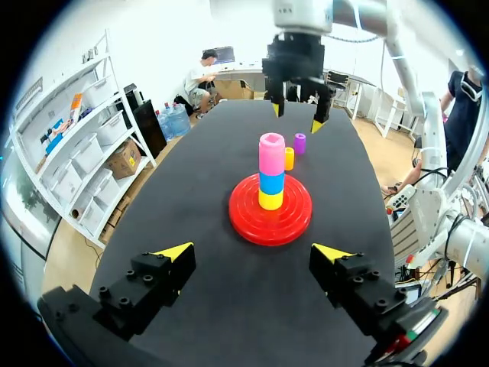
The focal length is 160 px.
> would the pink cylinder at (272, 143) travel farther from the camera or closer to it on its way to the purple cylinder at (299, 139)?
farther
> is a 0.08 metres opening between the fingers wide enough for the pink cylinder at (272, 143)? Reply YES or NO.
YES
